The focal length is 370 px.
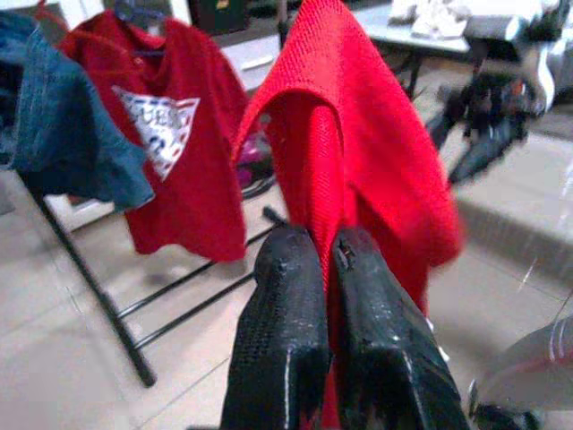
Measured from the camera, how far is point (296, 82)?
89 mm

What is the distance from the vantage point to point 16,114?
0.63 m

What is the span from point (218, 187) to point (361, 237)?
85.6 cm

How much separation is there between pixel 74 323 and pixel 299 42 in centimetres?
124.4

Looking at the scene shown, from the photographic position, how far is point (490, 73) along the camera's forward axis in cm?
32.0

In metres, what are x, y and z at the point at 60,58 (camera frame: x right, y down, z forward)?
(-0.376, -0.254, 0.590)

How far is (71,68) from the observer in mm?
592

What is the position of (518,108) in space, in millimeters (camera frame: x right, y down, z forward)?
(202, -93, 319)

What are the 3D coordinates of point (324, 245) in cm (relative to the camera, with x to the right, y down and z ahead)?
(0.8, 0.7, 8.0)

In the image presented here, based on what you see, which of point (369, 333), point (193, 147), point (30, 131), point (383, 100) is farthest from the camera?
point (193, 147)

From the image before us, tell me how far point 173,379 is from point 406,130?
1010mm

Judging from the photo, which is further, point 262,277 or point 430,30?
point 430,30

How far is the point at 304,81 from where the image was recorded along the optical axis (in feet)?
0.29

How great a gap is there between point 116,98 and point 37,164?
238mm

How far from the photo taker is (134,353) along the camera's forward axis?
3.186ft

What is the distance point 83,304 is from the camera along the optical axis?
1.15m

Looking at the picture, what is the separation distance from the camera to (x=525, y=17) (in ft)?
0.94

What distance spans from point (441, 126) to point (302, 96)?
29.8 cm

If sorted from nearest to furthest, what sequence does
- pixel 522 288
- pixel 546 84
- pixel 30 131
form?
pixel 546 84 < pixel 30 131 < pixel 522 288

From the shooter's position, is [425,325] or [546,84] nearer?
[425,325]

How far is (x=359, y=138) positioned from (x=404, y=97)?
0.02 metres

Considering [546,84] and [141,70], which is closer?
[546,84]

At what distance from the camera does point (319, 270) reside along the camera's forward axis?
2.83 inches
